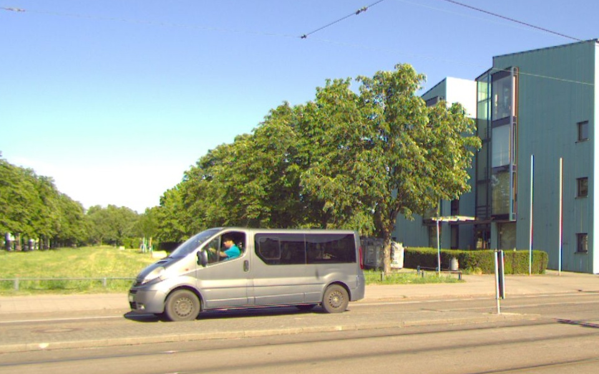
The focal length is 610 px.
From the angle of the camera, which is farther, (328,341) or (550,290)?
(550,290)

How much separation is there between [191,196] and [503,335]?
50895 millimetres

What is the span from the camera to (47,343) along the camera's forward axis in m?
8.67

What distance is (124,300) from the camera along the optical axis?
53.2 ft

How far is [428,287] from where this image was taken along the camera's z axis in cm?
2082

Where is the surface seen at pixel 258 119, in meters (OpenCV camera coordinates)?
(-2.77, -4.54, 44.53)

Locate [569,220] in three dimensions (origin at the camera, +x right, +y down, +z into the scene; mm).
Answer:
(16350, 1913, 35423)

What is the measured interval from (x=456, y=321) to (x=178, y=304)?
589 centimetres

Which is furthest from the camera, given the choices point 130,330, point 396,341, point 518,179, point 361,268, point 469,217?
point 469,217

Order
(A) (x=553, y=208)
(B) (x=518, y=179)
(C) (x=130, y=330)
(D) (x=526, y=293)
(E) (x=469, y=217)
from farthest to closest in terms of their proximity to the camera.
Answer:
(E) (x=469, y=217)
(B) (x=518, y=179)
(A) (x=553, y=208)
(D) (x=526, y=293)
(C) (x=130, y=330)

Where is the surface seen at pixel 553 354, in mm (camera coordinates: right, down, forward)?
(3316, 2102, 7565)

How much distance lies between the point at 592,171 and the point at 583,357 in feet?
98.3

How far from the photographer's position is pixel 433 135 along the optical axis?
80.7 ft

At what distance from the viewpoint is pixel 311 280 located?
14.0 meters

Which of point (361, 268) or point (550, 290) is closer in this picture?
point (361, 268)

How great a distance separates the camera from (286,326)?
10.1 m

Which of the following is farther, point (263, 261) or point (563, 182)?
point (563, 182)

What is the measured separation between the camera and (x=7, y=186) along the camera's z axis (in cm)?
7623

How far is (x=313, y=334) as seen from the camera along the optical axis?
373 inches

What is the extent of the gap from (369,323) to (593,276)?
20991 mm

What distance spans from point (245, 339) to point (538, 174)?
33.5 m

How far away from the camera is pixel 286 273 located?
45.1 feet

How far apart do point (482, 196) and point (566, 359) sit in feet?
147
